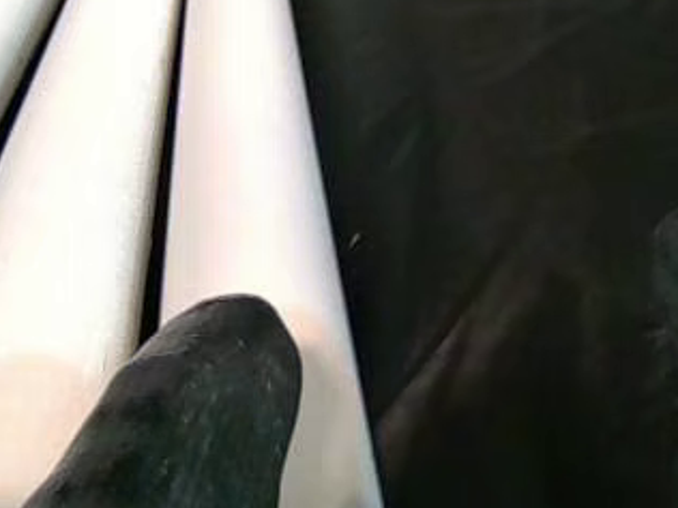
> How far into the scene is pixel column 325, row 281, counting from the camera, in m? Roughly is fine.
0.15 metres
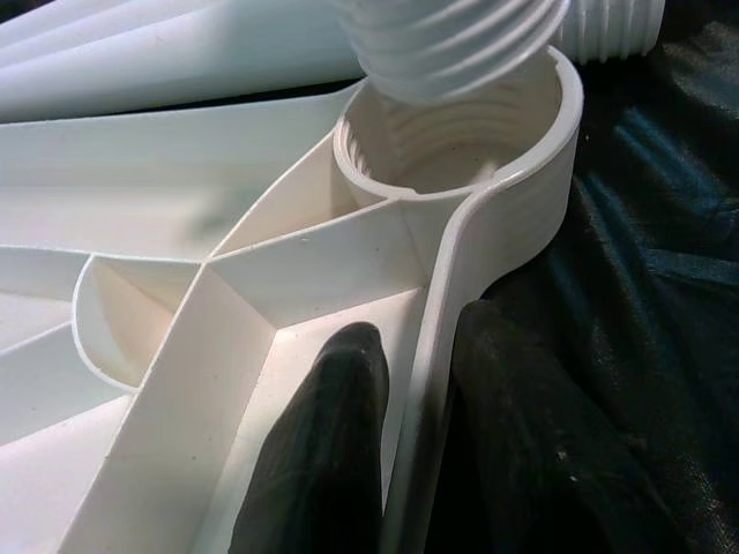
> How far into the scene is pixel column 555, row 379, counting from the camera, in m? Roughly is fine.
0.07 metres
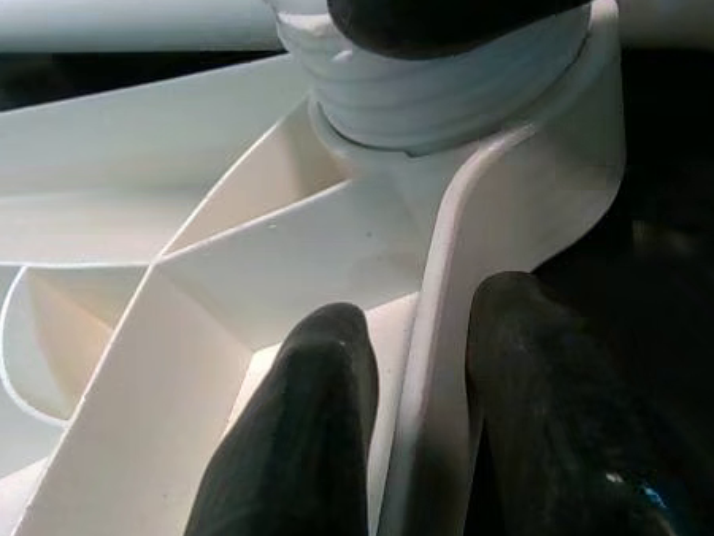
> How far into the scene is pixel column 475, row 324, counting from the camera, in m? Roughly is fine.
0.09 metres
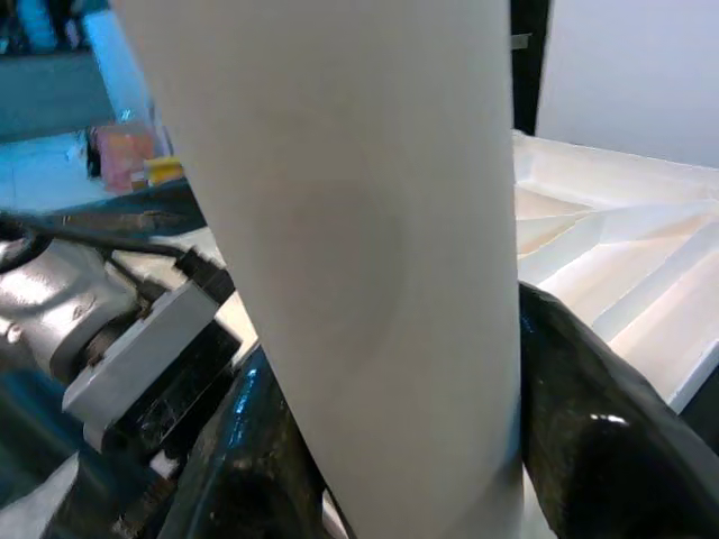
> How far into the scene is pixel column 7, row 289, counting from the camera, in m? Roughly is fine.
0.17 metres
